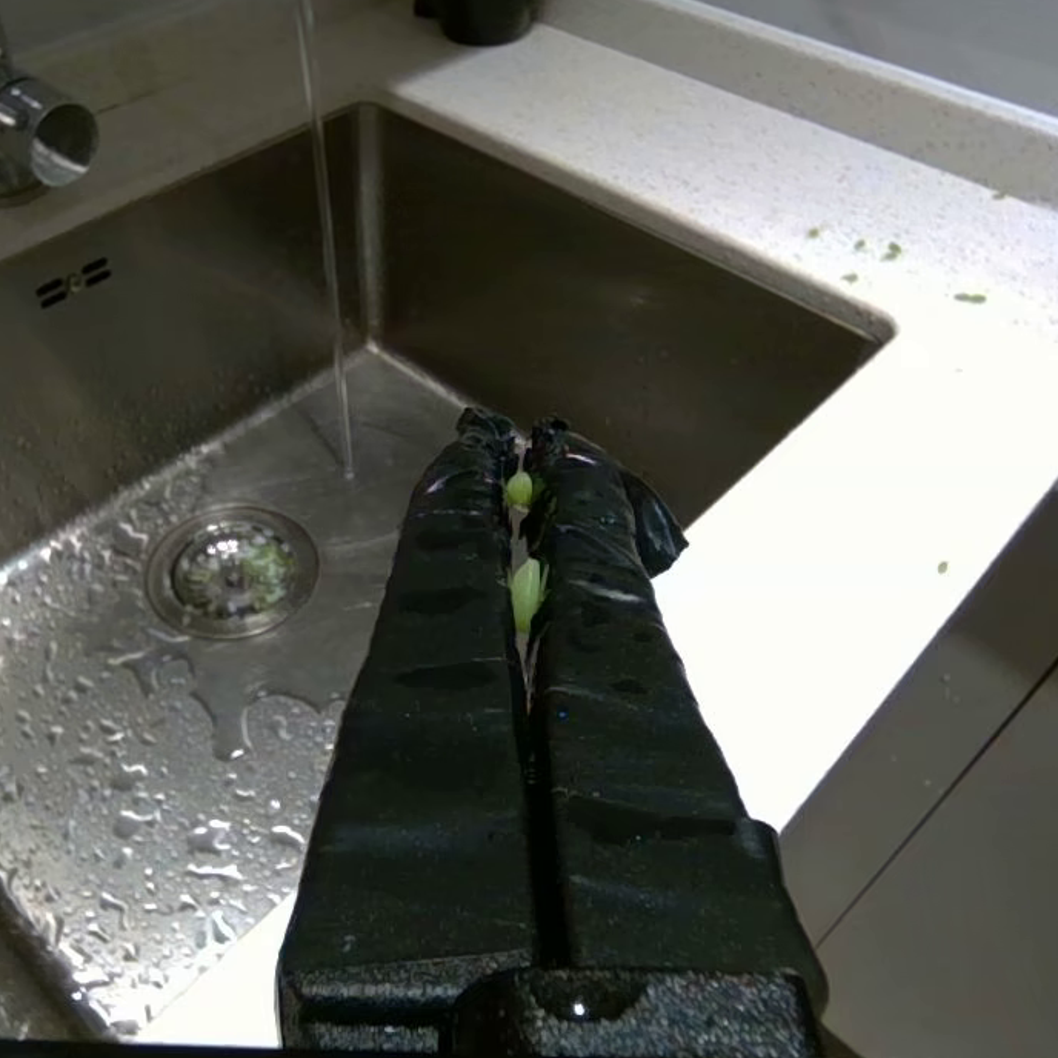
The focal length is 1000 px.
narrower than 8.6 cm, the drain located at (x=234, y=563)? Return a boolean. False
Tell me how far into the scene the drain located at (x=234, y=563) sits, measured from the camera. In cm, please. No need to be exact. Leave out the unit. 67
